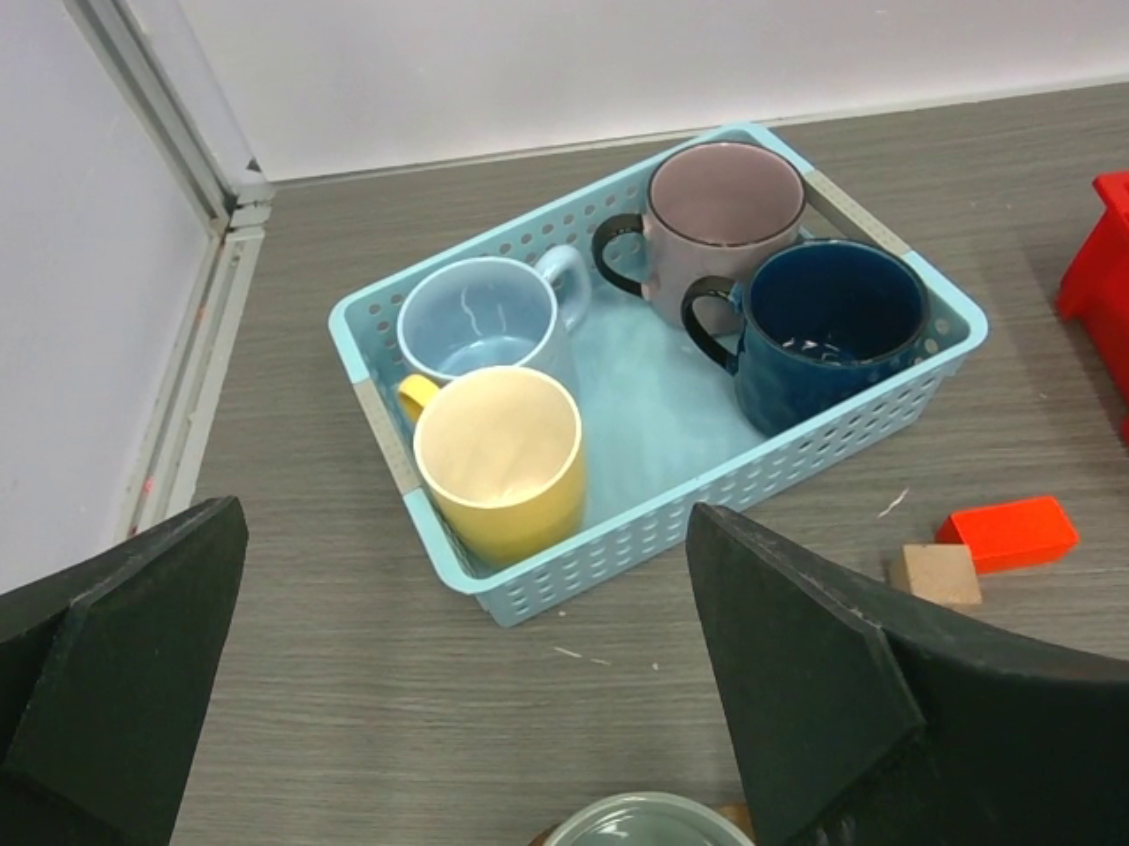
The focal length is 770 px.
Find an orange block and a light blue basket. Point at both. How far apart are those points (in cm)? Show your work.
Orange block: pixel (1015, 536), depth ≈ 36.8 cm
Light blue basket: pixel (677, 453), depth ≈ 45.1 cm
Offset in the image plane ≈ 14.8 cm
Depth offset = 45.1 - 36.8 = 8.3 cm
Distance = √(offset in the image plane² + depth offset²) = √(14.8² + 8.3²) = 17.0 cm
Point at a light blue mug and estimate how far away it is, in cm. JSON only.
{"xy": [495, 308], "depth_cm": 46.0}
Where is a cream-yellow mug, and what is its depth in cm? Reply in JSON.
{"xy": [500, 456], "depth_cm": 37.6}
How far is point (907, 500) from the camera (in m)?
0.41
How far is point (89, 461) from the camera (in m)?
0.54
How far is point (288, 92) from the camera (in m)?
0.62
